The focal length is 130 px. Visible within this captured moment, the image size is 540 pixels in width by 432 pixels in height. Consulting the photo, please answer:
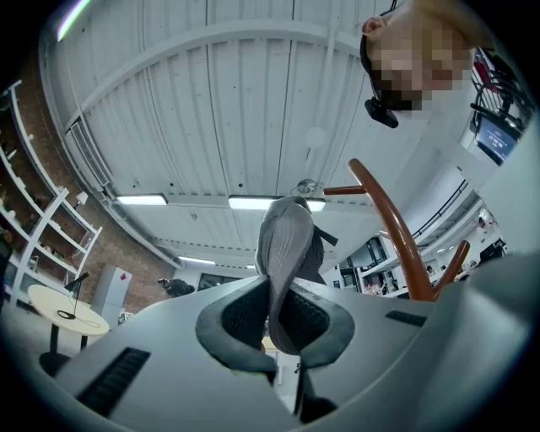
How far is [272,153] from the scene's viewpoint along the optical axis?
141.1 cm

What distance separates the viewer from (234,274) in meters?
4.677

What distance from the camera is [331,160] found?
1421 millimetres

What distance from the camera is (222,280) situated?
4.586 meters

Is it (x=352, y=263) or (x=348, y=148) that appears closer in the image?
(x=348, y=148)

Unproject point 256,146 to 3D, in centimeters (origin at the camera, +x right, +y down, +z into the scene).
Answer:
(-14.5, -79.0, 135.6)

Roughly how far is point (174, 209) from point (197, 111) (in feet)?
6.385

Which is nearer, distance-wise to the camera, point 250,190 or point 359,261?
point 250,190

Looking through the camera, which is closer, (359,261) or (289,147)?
(289,147)

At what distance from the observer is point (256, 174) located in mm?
1640

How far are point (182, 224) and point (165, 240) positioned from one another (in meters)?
1.567

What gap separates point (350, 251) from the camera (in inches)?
120.49

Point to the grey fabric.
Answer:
(287, 245)

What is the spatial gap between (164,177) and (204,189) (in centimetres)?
70.2

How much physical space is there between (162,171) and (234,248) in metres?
2.519

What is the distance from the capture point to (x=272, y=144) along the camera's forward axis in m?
1.333

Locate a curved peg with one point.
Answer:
(395, 232)

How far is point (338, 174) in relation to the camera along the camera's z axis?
1.560 m

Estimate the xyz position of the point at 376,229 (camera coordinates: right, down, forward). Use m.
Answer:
(2.289, 0.313, 2.229)
